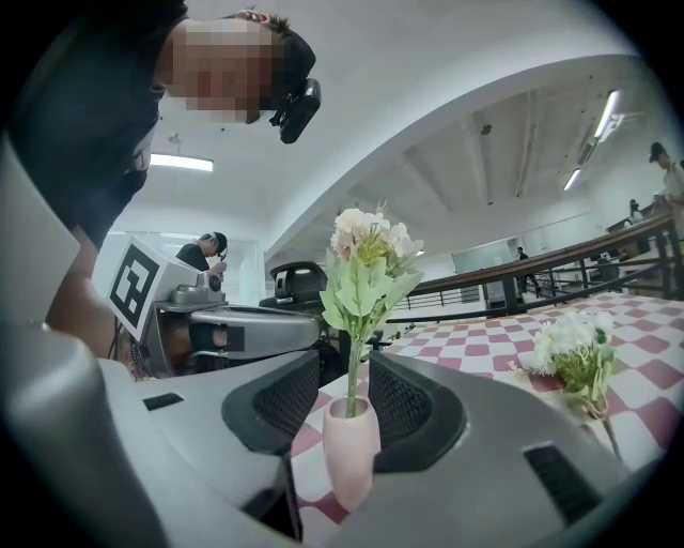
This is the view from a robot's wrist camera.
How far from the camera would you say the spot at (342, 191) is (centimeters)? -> 173.2 centimeters, roughly.
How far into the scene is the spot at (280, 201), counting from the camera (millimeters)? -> The camera is 2744 millimeters from the spot at (280, 201).
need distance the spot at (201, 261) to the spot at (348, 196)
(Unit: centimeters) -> Roughly 304.8 centimeters in a straight line.
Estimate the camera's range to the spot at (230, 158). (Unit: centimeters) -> Approximately 224.4 centimeters.
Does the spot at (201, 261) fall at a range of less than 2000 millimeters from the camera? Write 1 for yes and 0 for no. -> 1
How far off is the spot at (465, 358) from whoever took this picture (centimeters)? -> 36.0 centimeters or so.
